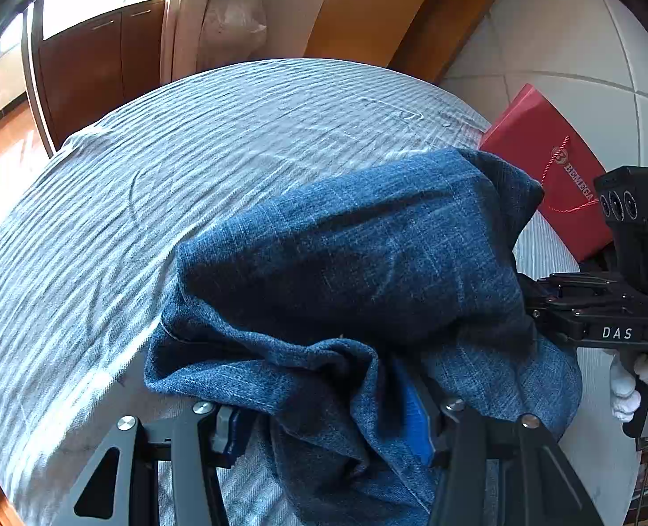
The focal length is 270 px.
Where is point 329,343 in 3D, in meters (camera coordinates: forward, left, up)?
(0.084, -0.002, -0.025)

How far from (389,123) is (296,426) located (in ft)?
0.97

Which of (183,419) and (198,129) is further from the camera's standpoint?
(198,129)

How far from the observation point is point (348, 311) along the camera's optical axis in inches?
3.68

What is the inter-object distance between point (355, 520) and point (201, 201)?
18.3 centimetres

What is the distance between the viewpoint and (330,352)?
8.2 cm

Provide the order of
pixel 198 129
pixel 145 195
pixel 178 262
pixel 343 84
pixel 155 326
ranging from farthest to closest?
pixel 343 84, pixel 198 129, pixel 145 195, pixel 155 326, pixel 178 262

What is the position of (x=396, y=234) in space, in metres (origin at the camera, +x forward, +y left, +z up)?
(0.097, -0.026, 0.011)

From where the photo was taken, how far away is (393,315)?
9.4cm

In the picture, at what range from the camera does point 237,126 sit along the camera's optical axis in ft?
0.64

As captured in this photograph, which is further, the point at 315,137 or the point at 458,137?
the point at 458,137

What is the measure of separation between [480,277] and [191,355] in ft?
0.38

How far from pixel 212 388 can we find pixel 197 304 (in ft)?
0.09

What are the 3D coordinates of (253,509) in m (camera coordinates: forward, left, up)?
(0.078, 0.031, -0.104)

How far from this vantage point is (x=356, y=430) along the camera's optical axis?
0.273 ft

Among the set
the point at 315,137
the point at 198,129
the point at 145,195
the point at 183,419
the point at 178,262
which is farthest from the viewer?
the point at 315,137

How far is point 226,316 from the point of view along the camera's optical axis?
0.09 m

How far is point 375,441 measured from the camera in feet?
0.25

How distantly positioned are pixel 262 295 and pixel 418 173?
82mm

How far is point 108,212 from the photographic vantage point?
0.413 feet

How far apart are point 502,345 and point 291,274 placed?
0.10 meters

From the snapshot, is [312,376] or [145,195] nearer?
[312,376]

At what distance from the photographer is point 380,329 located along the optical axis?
97 mm
